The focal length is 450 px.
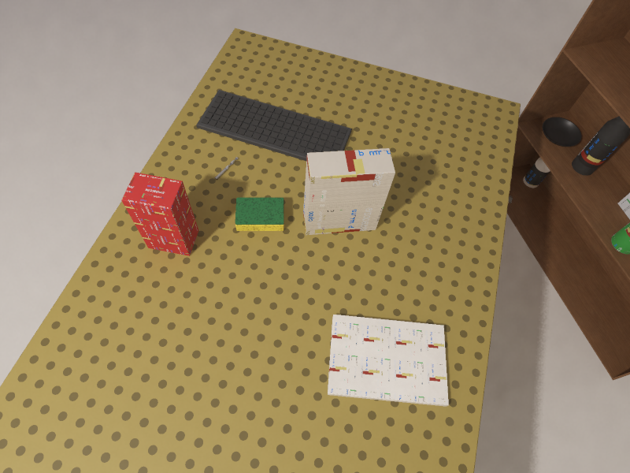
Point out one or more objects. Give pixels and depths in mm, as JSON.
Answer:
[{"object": "book", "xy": [387, 360], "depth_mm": 839}, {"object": "keyboard", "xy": [272, 126], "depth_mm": 1099}, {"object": "box", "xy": [161, 213], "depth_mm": 797}]

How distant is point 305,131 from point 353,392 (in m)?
0.617

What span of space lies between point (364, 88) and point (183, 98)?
1.133 meters

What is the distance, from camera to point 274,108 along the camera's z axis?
1.129 metres

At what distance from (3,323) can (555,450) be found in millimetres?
1826

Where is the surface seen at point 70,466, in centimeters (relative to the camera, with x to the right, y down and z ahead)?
(-39.9, 37.5, 73.7)

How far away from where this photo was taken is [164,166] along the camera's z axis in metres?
1.043

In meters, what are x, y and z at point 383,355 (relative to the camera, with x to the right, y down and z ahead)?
(0.129, 0.222, 0.844)

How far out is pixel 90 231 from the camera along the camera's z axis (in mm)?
1686

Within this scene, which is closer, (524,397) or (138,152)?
(524,397)

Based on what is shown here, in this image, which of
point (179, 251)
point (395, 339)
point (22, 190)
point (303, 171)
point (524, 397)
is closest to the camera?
point (395, 339)

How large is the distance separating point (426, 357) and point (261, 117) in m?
0.676

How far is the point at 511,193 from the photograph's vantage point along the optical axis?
187.9 centimetres

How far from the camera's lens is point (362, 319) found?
87.5cm

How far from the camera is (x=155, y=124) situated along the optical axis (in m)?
1.957

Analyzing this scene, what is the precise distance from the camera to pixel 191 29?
2.278 metres

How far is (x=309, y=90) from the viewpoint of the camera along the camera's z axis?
1191 mm

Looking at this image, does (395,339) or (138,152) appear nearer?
(395,339)
